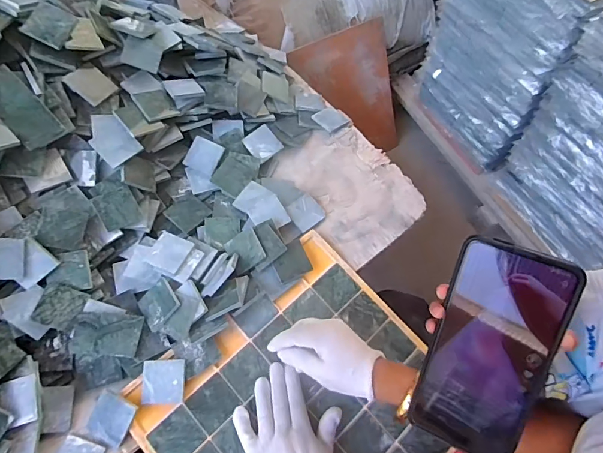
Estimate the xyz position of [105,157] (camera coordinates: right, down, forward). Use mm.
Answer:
(-270, -95, 558)

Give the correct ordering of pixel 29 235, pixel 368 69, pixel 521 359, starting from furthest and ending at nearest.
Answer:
pixel 368 69, pixel 29 235, pixel 521 359

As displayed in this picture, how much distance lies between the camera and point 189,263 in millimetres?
546

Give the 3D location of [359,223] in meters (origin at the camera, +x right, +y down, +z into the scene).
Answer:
(0.089, -0.005, 0.599)

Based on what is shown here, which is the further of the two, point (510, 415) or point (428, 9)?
point (428, 9)

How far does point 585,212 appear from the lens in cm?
84.5

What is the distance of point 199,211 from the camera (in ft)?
1.968

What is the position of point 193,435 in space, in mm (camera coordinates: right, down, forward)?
(-128, 248, 481)

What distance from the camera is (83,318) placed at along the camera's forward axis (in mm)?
517

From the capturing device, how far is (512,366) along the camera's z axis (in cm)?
28.1

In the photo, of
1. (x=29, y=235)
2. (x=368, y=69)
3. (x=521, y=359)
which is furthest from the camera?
(x=368, y=69)

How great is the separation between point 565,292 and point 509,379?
7.6 centimetres

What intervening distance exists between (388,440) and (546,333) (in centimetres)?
28.9

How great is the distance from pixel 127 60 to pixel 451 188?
0.921 meters

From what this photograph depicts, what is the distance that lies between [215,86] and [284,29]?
1.417 ft

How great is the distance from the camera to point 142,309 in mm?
537

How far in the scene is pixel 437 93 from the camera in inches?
44.13

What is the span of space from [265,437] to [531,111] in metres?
0.833

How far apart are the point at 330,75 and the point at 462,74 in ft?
1.131

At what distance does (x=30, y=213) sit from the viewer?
1.757 ft

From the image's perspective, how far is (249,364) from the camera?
1.681ft

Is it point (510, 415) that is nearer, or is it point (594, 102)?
point (510, 415)
